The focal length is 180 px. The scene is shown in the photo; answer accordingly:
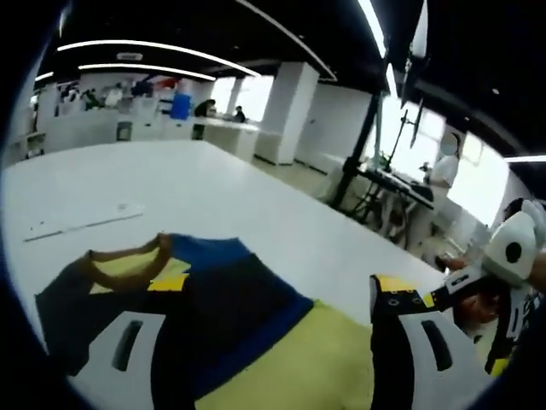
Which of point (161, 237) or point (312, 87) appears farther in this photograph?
point (312, 87)

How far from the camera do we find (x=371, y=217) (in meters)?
1.862

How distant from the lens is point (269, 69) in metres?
4.462

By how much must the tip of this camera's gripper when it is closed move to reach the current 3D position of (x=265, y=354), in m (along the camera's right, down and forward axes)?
(-0.012, 0.097, 0.005)

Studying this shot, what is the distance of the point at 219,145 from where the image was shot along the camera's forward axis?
9.595 feet

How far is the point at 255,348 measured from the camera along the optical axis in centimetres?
13.1

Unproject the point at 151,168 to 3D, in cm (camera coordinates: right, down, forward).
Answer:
(-36.7, -9.3, 41.4)

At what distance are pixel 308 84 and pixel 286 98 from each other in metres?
0.722

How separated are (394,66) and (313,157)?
10.431 ft

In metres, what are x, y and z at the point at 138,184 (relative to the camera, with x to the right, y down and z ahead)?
(-0.329, -0.040, 0.324)

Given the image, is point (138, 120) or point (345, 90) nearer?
point (138, 120)

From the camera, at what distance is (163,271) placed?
0.173m

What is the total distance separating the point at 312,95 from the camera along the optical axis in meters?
4.069

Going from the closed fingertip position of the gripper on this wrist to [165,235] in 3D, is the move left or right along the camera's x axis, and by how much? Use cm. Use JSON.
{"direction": "left", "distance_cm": 16.8}

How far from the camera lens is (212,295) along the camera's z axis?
6.73 inches

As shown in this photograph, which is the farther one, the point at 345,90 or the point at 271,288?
the point at 345,90

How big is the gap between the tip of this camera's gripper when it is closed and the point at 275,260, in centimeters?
14.3

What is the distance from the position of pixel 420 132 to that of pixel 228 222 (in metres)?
4.659

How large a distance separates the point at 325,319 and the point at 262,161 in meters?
4.254

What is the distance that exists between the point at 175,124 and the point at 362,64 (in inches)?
151.06

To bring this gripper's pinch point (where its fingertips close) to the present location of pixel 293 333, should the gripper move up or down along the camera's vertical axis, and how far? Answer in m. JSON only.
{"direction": "down", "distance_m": 0.092}

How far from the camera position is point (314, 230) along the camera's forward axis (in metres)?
0.377

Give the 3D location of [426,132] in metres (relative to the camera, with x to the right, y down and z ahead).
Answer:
(3.414, -1.612, 3.011)

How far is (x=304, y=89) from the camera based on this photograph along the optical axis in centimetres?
378.5

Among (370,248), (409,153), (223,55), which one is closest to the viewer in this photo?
(370,248)

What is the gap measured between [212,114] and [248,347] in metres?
4.569

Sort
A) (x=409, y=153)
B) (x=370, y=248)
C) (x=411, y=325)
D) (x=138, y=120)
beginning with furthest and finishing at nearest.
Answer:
(x=409, y=153)
(x=138, y=120)
(x=370, y=248)
(x=411, y=325)
